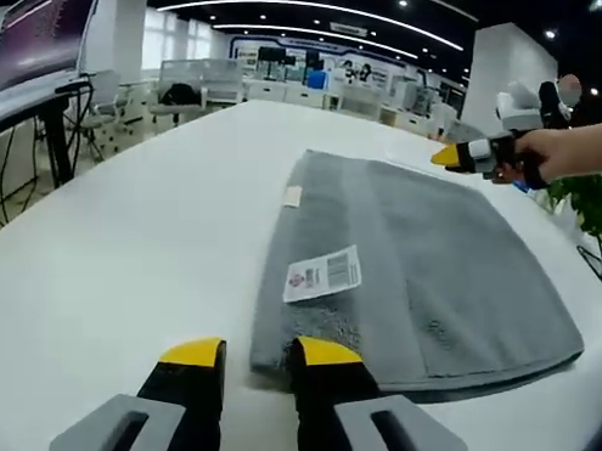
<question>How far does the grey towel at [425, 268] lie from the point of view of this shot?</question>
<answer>0.212 metres.</answer>
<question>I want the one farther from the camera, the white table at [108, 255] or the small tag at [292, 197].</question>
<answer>The small tag.</answer>
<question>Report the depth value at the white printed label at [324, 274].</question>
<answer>0.167 metres.</answer>
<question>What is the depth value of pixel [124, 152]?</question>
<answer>0.320 metres.</answer>
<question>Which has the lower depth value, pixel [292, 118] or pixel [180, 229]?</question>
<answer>Pixel [180, 229].</answer>
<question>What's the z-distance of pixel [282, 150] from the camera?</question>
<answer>0.416 metres.</answer>
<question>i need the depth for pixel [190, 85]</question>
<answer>2.181 metres.</answer>
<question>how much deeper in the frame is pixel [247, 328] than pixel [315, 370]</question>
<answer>0.050 metres.</answer>
